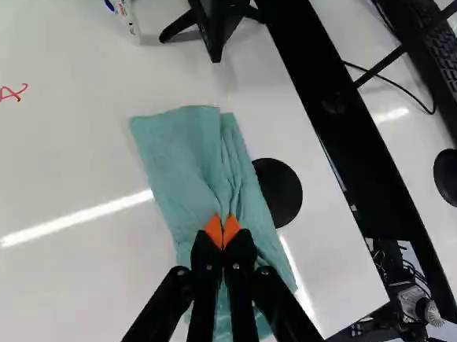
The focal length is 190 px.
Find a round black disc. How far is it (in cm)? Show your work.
Position in the image: (278, 194)
Edge pixels: (270, 158), (293, 219)
Apparent size = sqrt((293 - 270)^2 + (219 - 158)^2) = 65 px
Actual size: about 8.3 cm
Depth = focal length * actual size / apparent size = 190 * 8.3 / 65 = 24.3 cm
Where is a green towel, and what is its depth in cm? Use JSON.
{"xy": [176, 148], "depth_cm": 21.5}
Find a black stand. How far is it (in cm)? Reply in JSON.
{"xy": [215, 22], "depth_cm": 17.1}
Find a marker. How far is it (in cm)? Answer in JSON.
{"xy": [126, 12], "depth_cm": 20.6}
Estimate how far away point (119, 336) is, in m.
0.195
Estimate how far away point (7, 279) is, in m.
0.190
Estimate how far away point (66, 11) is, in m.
0.241
